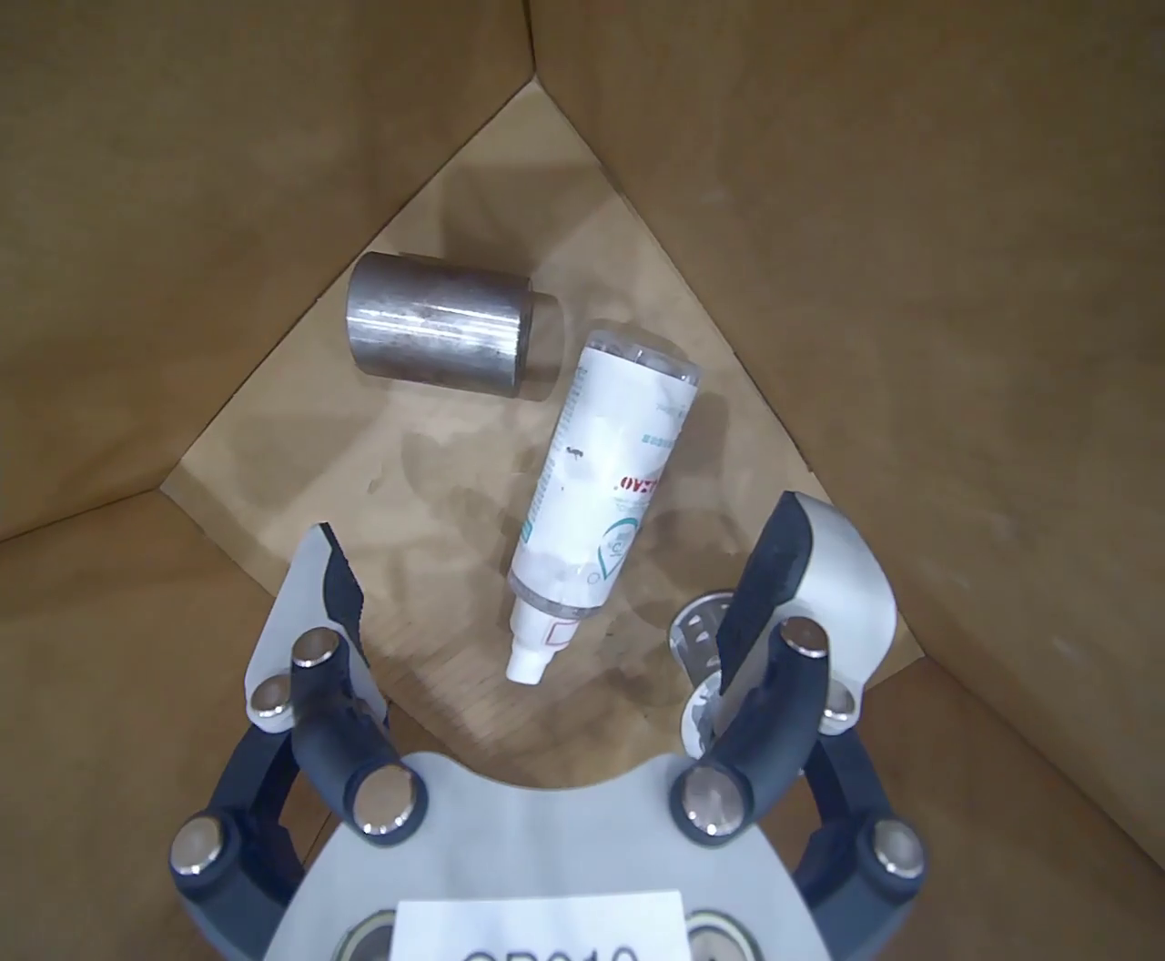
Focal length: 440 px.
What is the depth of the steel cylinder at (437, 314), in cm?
13.5
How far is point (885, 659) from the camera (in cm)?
20.5
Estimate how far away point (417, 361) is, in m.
0.135
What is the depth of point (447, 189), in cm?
14.6
